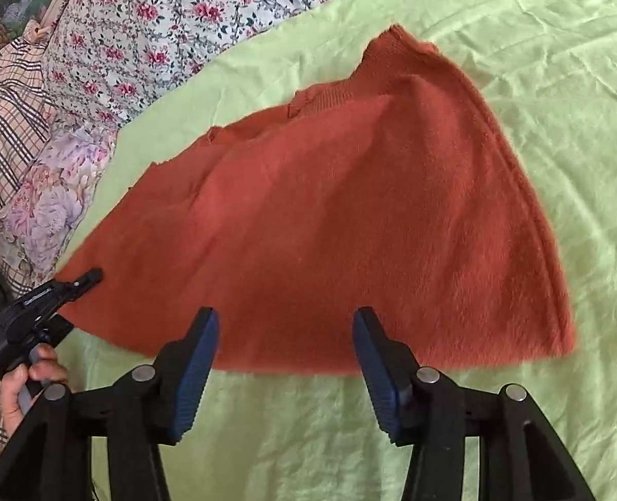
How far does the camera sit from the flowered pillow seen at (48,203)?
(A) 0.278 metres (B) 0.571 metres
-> (B)
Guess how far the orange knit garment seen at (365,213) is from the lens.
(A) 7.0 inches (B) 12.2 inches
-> (A)
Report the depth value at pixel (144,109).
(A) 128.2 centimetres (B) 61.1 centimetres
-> (B)
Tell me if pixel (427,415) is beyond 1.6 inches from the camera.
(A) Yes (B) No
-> (A)
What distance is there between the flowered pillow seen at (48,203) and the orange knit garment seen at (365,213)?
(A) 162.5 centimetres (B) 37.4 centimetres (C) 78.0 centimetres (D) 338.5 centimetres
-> (C)
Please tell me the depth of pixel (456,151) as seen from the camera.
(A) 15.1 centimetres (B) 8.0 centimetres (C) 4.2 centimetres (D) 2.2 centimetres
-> (A)
